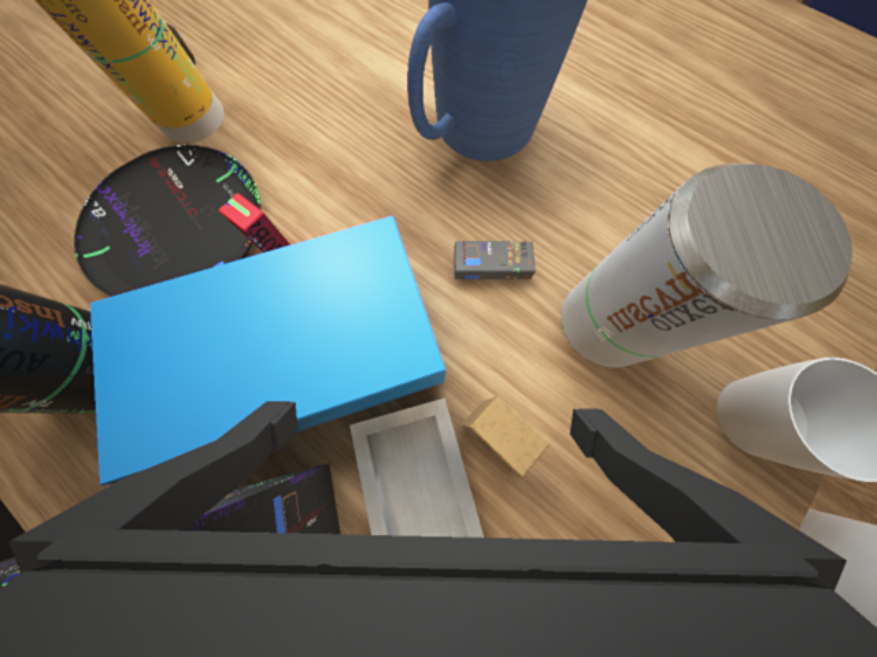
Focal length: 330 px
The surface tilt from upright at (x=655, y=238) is 0°.
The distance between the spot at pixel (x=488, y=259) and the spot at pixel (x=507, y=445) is 0.132 metres.
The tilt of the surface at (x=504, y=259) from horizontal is 0°.
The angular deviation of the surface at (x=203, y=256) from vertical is 90°.
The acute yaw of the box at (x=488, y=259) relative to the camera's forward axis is 90°.
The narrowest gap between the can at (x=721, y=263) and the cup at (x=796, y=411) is 0.049 metres.
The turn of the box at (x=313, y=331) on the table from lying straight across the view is 19°.
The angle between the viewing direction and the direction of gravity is 15°.
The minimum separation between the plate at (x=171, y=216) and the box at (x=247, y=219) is 0.006 metres.
